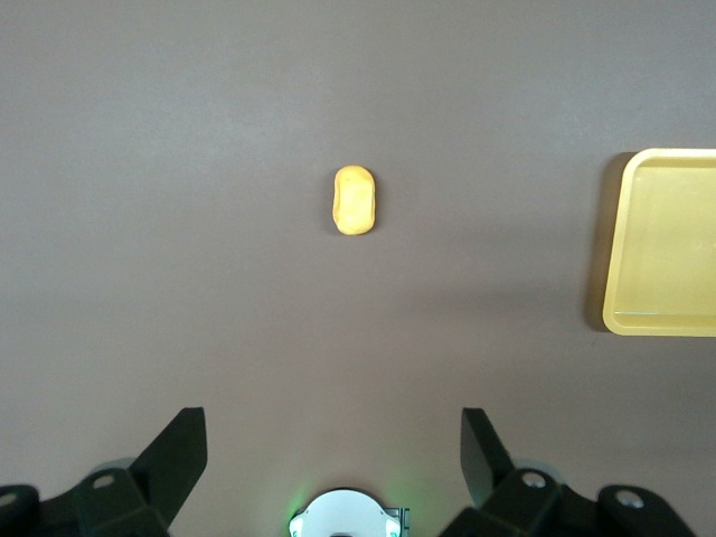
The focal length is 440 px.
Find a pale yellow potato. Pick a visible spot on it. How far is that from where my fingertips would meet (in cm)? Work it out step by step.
Where the fingertips would meet: at (334, 437), depth ≈ 16.4 cm
Pale yellow potato: at (354, 198), depth ≈ 55.4 cm
Forward = object depth - fingertip depth = 55.4 - 16.4 = 39.0 cm
Right of the fingertips ≈ 0.1 cm
Down from the fingertips ≈ -15.8 cm
Straight-line distance = √(forward² + right² + down²) = √(39.0² + 0.1² + (-15.8)²) = 42.1 cm
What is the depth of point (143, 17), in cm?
56.9
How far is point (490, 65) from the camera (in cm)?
57.0
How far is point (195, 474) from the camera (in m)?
0.142
